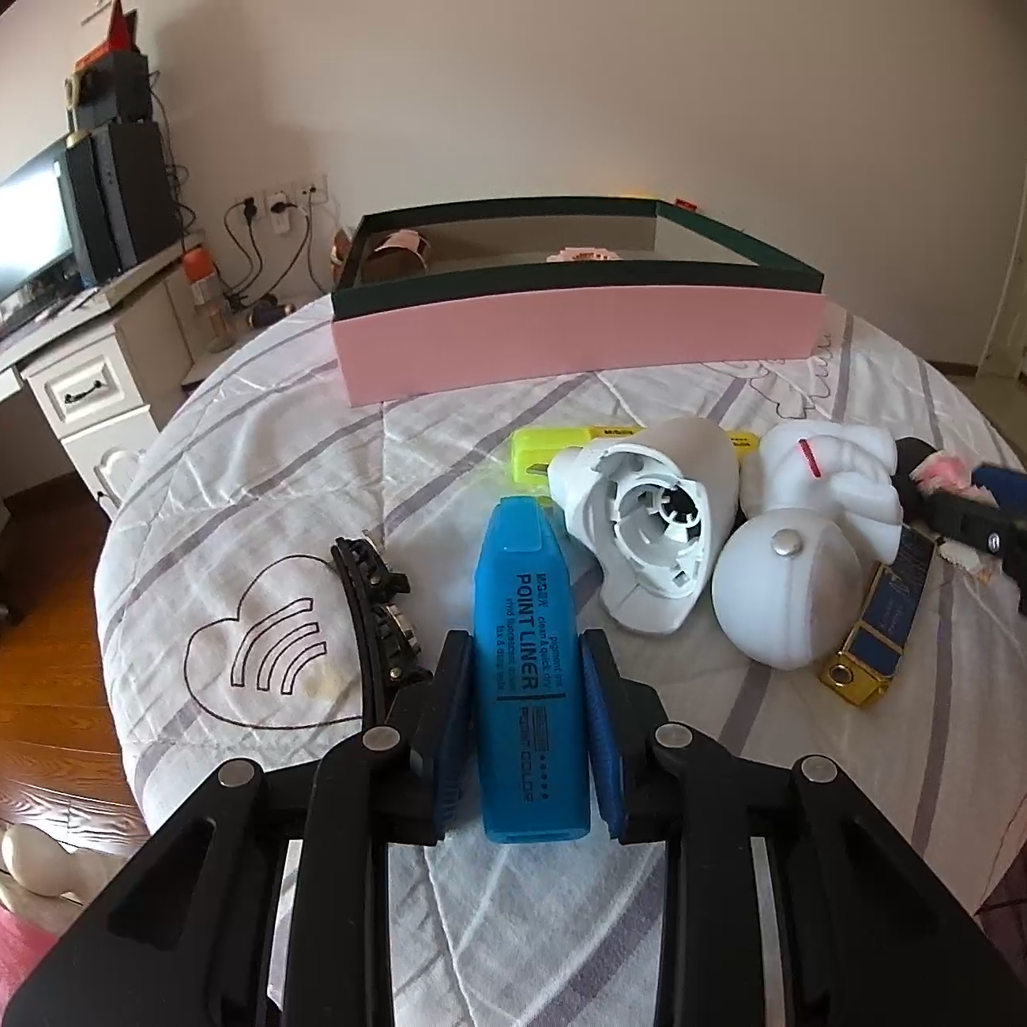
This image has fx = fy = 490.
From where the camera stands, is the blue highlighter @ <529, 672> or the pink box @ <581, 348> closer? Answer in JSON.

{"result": "blue highlighter"}

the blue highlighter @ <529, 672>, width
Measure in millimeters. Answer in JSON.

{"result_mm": 24}

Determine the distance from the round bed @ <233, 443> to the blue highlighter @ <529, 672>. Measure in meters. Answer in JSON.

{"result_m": 0.177}

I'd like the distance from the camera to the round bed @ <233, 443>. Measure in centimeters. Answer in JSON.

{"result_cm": 19.6}

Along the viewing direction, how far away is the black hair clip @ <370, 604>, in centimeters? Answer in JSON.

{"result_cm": 12.9}

